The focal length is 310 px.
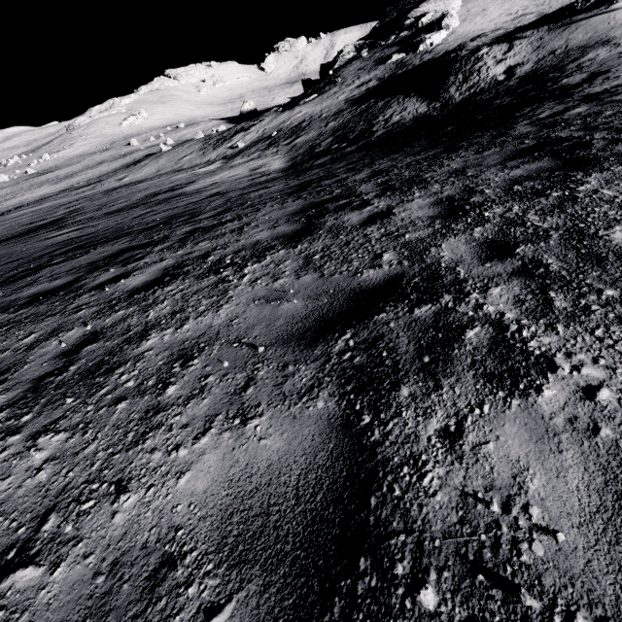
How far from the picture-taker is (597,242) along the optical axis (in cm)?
257

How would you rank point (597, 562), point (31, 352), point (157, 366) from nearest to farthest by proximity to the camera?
point (597, 562), point (157, 366), point (31, 352)

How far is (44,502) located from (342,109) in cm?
3364

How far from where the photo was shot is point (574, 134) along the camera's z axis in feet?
19.8

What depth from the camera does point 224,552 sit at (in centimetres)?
126

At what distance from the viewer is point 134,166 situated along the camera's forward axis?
44.0 m

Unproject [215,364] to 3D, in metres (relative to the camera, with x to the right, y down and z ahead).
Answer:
(-0.72, 0.40, 2.33)

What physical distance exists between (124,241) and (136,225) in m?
2.53

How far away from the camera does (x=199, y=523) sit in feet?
4.51

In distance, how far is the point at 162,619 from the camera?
1122mm

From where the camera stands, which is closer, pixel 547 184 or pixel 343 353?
pixel 343 353

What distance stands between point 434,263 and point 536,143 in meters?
5.53

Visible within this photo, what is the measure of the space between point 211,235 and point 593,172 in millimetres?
5878

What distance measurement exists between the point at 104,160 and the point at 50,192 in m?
24.1

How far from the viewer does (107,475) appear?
1688 mm

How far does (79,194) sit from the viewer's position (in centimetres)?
3569

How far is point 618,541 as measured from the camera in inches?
40.3

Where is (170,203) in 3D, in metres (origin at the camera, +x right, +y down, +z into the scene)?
(-6.13, -4.69, 13.59)

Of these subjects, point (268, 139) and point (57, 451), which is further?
point (268, 139)

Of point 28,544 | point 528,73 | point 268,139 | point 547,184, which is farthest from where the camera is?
point 268,139

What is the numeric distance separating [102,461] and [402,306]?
7.23ft

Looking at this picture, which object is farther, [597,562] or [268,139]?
[268,139]

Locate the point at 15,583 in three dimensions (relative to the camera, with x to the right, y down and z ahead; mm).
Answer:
(-1264, 1164, 1328)
